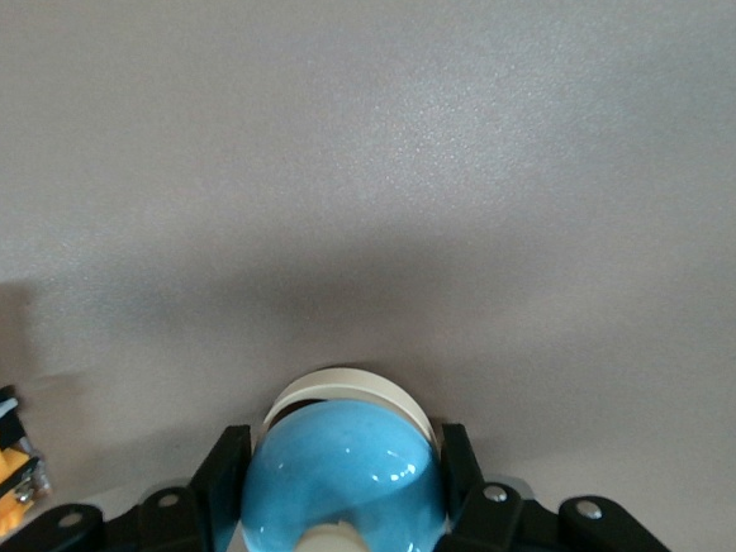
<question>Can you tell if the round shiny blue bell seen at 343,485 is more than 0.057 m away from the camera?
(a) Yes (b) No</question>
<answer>a</answer>
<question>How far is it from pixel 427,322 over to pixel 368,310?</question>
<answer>0.019 m.</answer>
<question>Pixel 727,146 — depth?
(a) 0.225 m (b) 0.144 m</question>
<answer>b</answer>
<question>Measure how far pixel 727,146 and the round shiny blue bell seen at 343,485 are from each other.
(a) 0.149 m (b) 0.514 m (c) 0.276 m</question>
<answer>a</answer>
